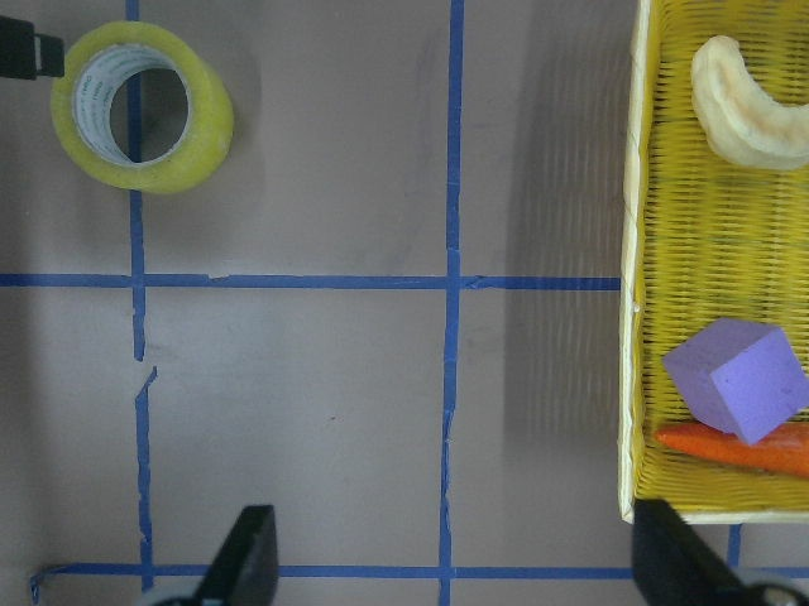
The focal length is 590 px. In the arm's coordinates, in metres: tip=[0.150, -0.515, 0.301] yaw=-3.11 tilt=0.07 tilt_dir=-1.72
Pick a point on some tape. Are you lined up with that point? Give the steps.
Tape: at (121, 49)
Going straight down, the gripper lands at: (420, 364)
Offset right in the image ≈ -0.202 m
Offset up in the image ≈ 0.228 m
Image right, in the arm's axes = (cos(yaw), sin(yaw)) = (cos(-3.11), sin(-3.11)) = (-1.000, -0.032)
Image up, in the arm's axes = (-sin(yaw), cos(yaw)) = (0.032, -1.000)
Move = offset right × image right + offset up × image up = -0.202 × (-1.000, -0.032) + 0.228 × (0.032, -1.000) = (0.209, -0.222) m
Goal = tip + move = (0.150, -0.515) + (0.209, -0.222) = (0.359, -0.737) m
Distance to move = √(0.209² + (-0.222)²) = 0.305 m
Lined up (within 0.02 m)? 0.305 ≥ 0.02, so no
